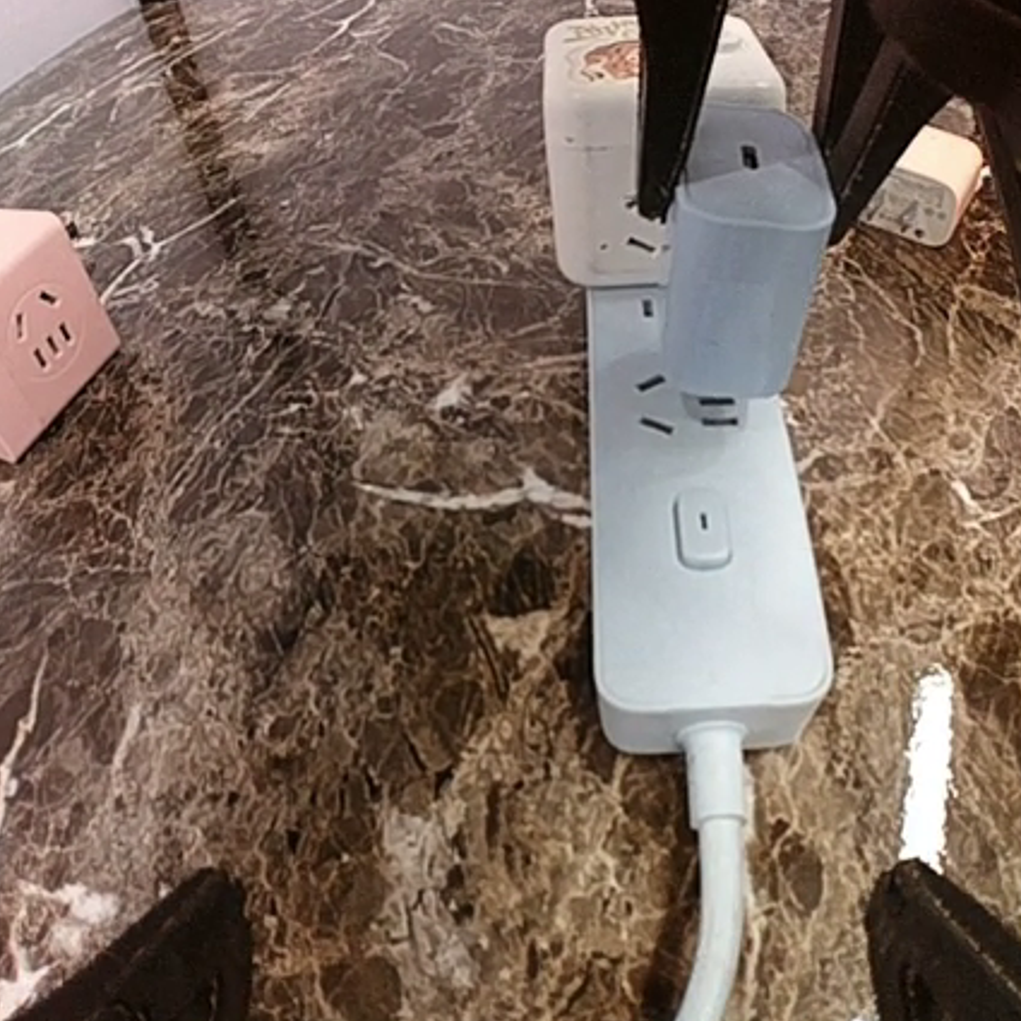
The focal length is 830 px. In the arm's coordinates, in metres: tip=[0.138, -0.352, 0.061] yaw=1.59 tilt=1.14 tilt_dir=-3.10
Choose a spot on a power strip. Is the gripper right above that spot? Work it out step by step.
Power strip: at (697, 601)
Where the gripper would land: (586, 972)
Gap right in the picture ≈ 0.022 m
Gap up in the picture ≈ 0.063 m
Picture right, in the arm's axes = (cos(yaw), sin(yaw)) = (cos(1.59), sin(1.59)) = (-0.019, 1.000)
Picture up, in the arm's axes = (-sin(yaw), cos(yaw)) = (-1.000, -0.019)
Move = gap right × picture right + gap up × picture up = 0.022 × (-0.019, 1.000) + 0.063 × (-1.000, -0.019) = (-0.063, 0.021) m
Target = tip + move = (0.138, -0.352) + (-0.063, 0.021) = (0.075, -0.331) m
Distance to move = √((-0.063)² + 0.021²) = 0.066 m
Lined up (within 0.02 m)? 0.066 ≥ 0.02, so no
